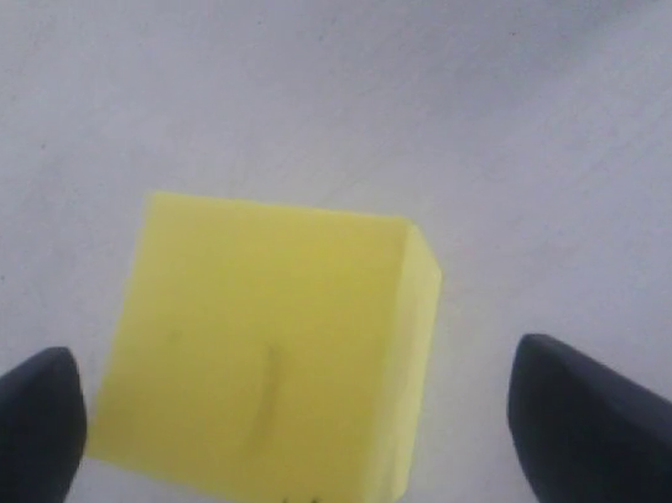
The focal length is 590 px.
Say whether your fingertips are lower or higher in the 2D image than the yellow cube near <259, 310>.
lower
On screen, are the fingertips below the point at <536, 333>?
yes
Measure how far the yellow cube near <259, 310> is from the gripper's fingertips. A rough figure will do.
2 cm
